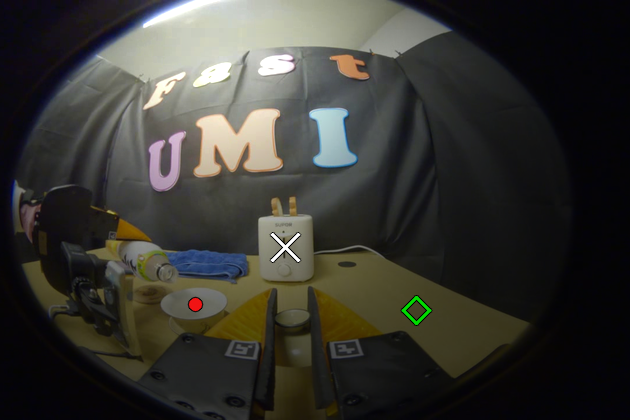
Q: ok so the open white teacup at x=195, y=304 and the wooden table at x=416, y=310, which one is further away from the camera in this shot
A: The wooden table.
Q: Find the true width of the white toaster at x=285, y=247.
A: 0.130 m.
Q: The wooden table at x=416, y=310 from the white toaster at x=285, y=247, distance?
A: 0.320 m.
